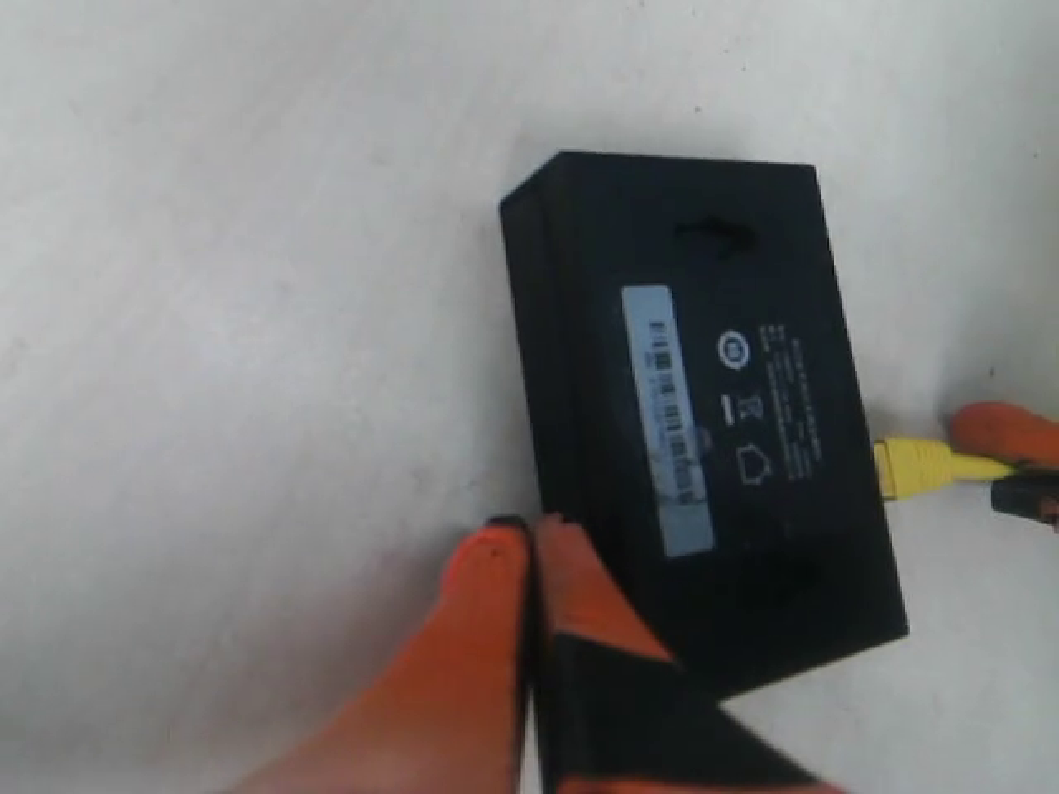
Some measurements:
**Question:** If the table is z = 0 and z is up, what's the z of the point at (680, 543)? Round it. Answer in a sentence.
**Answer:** Measured up from the table, the point at (680, 543) is at 2 centimeters.

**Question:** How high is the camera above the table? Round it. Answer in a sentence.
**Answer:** The camera is 12 centimeters above the table.

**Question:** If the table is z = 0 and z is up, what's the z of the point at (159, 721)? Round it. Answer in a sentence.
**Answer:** Measured up from the table, the point at (159, 721) is at 0 centimeters.

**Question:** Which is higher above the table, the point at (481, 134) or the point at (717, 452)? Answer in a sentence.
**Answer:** Of the point at (481, 134) and the point at (717, 452), the point at (717, 452) is higher.

